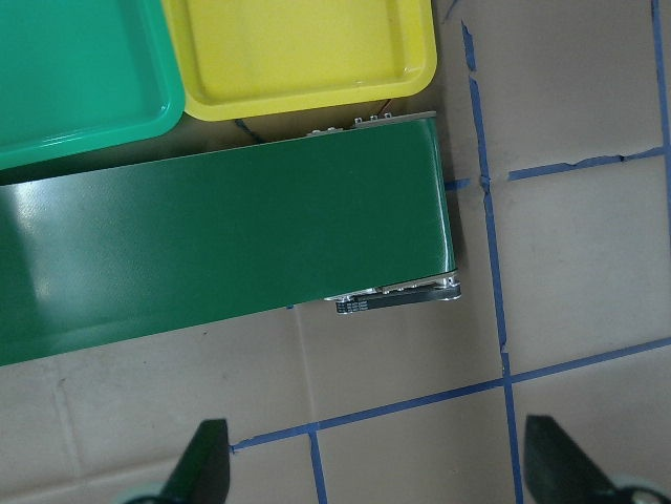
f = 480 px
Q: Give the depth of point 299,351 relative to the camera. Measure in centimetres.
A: about 53.0 centimetres
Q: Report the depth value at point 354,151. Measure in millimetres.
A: about 446 millimetres
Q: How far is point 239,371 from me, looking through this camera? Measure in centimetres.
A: about 52.1 centimetres
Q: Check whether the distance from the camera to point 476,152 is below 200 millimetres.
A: no
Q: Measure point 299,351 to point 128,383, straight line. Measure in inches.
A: about 7.0 inches
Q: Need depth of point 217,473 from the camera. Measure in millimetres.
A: about 132 millimetres
